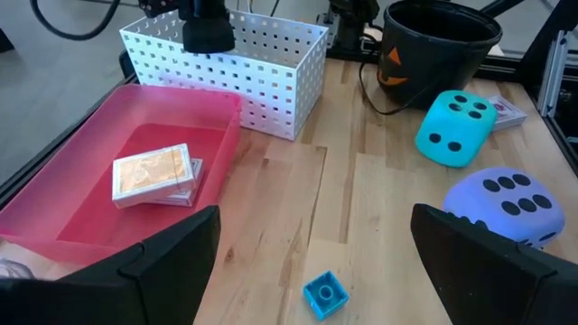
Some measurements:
[request] Move the jaws to point at the small blue brick at (325, 293): how far each way? Reply in plain English.
[reply] The sideways and vertical offset from the gripper's axis to the small blue brick at (325, 293) is 0.9 inches to the right and 6.3 inches down.
[request] Robot self-check: advance 2 inches in gripper direction; still short of the small blue brick at (325, 293)? (Y/N)
[reply] Y
[request] Along the approach direction, how far is the card pack at (153, 176) past the fingertips? Reply in plain English.
[reply] The remaining forward travel before the fingers are even with the card pack at (153, 176) is 8.8 inches.
